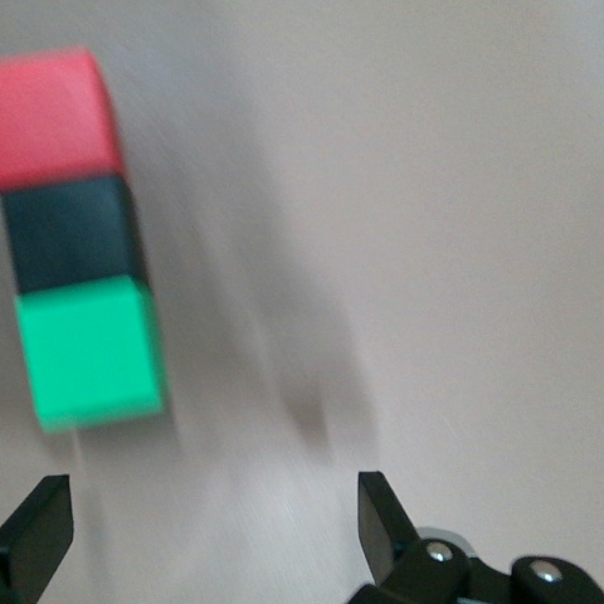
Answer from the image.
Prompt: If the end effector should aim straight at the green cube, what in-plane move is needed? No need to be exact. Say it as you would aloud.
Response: Three centimetres to the left and six centimetres up.

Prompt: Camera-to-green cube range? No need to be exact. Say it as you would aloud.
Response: Thirteen centimetres.

